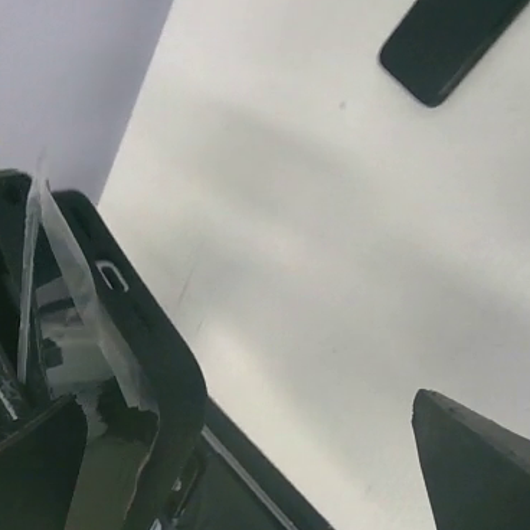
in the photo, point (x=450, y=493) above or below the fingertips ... below
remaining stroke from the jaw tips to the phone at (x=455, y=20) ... 312 mm
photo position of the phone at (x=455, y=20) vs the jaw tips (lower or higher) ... higher
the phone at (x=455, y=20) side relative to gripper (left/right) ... right
